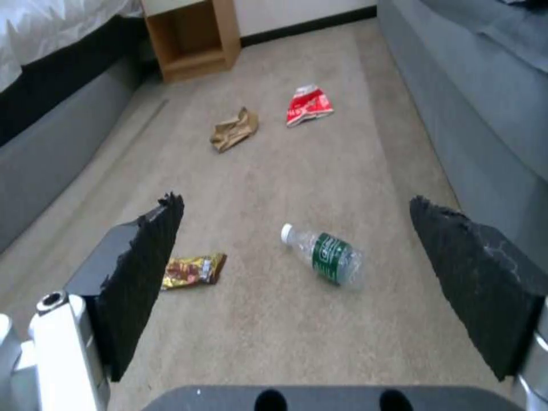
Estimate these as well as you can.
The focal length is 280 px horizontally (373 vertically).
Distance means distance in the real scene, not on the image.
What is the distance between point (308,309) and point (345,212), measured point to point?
219 mm
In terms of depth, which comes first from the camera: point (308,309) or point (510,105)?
point (510,105)
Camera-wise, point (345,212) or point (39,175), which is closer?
point (345,212)
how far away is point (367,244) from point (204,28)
1521 mm
